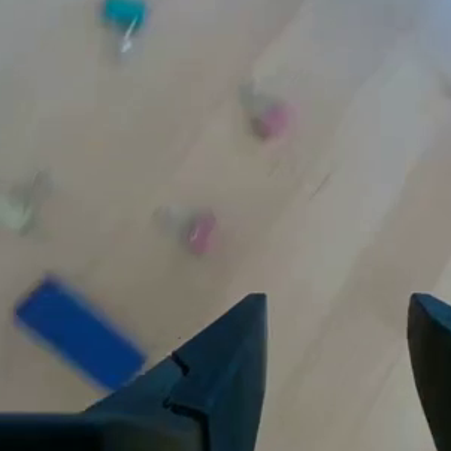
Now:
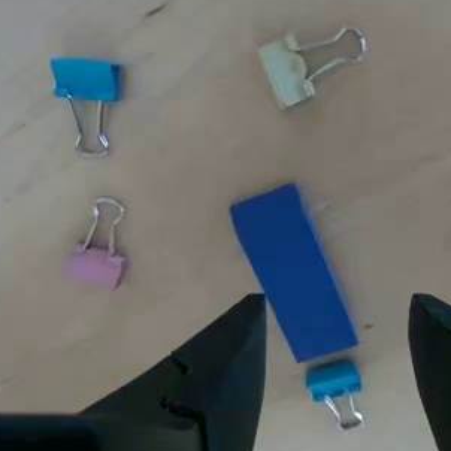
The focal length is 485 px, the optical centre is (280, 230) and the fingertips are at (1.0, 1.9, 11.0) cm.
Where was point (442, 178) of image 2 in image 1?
[143, 228]
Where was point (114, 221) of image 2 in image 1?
out of view
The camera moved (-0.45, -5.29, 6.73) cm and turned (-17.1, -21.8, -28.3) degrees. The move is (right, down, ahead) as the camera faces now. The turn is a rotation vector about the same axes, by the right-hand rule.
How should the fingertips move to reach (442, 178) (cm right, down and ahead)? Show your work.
In image 1: (143, 228)
Lens distortion: small
Corrected for the turn = (143, 228) rotated by (17.1, 21.8, 28.3) degrees = (377, 63)
Parallax in y = 63 − 178 = -115 px
Pixels from centre = 63 − 230 = -167 px
Depth = (focal length × move down − pixels from centre × move ahead) ÷ parallax = (485 × (-5.29) − (-167) × 6.73) ÷ (-115) = (-2565.65 − (-1123.91)) ÷ (-115) = -1441.74 ÷ (-115) = 12.5 cm
Right of the camera = (x − centre x) × depth ÷ focal length = (442 − 280) × 12.5 ÷ 485 = 4.2 cm
Down from the camera = (y − centre y) × depth ÷ focal length = (178 − 230) × 12.5 ÷ 485 = -1.3 cm
From the fingertips = (right, down, depth) − fingertips = (4.2, -1.3, 12.5) − (1.0, 1.9, 11.0) = (3.2, -3.2, 1.5) cm
Between the fingers? no
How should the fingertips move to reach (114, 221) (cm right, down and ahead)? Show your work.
In image 1: out of view, so can't triangulate
Estimated depth ≈ 13.4 cm
Right of the camera = (x − centre x) × depth ÷ focal length = (114 − 280) × 13.4 ÷ 485 = -4.6 cm
Down from the camera = (y − centre y) × depth ÷ focal length = (221 − 230) × 13.4 ÷ 485 = -0.2 cm
From the fingertips = (right, down, depth) − fingertips = (-4.6, -0.2, 13.4) − (1.0, 1.9, 11.0) = (-5.6, -2.1, 2.4) cm
Between the fingers? no
